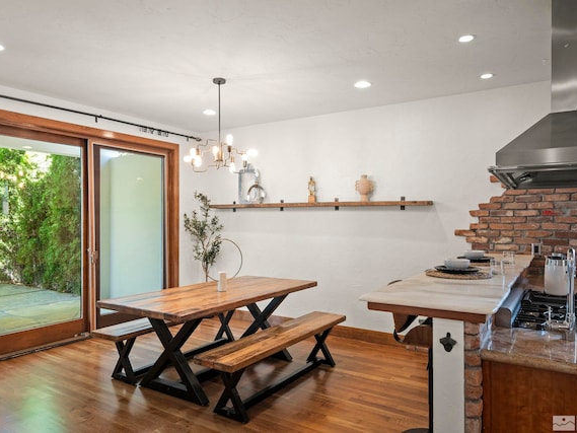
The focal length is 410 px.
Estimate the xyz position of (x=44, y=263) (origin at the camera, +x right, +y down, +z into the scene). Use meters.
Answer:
(-2.53, 0.48, 4.29)

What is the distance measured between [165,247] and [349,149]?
8.97 feet

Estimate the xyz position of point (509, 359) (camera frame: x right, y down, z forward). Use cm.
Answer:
(83, 54, 155)

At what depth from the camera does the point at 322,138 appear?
190 inches

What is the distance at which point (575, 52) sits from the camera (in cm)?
219

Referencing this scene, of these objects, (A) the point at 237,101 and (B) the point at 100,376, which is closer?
(B) the point at 100,376

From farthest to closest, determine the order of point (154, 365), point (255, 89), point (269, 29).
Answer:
point (255, 89), point (154, 365), point (269, 29)

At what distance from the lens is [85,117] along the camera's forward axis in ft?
14.5

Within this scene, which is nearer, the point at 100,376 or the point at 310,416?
the point at 310,416

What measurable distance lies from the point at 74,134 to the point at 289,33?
113 inches

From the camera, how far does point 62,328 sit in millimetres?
4373

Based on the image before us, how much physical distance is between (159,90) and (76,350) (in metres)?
2.70

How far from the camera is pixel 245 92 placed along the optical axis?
3.99 meters

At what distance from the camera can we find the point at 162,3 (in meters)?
2.32

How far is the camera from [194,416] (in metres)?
2.77

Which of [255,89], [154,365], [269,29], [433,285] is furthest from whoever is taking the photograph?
[255,89]

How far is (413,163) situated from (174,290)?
266cm

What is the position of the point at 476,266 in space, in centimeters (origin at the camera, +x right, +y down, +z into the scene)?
(124, 33, 273)

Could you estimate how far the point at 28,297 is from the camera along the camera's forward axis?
4166 millimetres

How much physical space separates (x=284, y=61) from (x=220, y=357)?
2202 millimetres

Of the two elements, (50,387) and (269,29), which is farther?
(50,387)

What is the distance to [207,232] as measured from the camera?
5711 millimetres

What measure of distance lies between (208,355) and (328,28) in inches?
87.4
